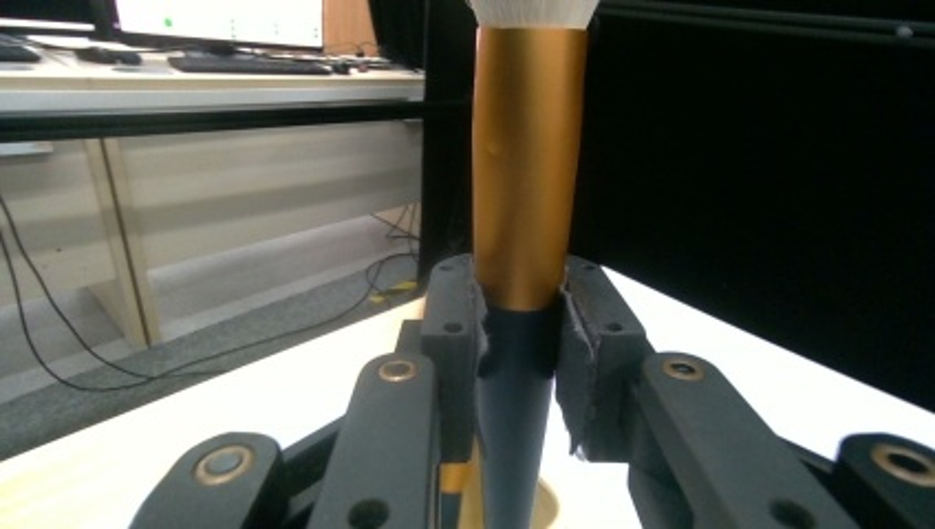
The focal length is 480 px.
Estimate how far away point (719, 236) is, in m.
0.865
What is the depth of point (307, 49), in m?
1.662
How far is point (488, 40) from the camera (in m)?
0.078
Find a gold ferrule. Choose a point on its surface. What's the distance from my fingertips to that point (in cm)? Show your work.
Where the fingertips would meet: pixel (509, 296), depth ~ 11.4 cm
Gold ferrule: pixel (530, 58), depth ~ 7.6 cm
Forward = object depth - fingertip depth = 7.6 - 11.4 = -3.8 cm
Right of the fingertips ~ 0.0 cm
Down from the fingertips ~ -4.0 cm
Total distance = sqrt(forward**2 + right**2 + down**2) = sqrt((-3.8)**2 + 0.0**2 + (-4.0)**2) = 5.5 cm
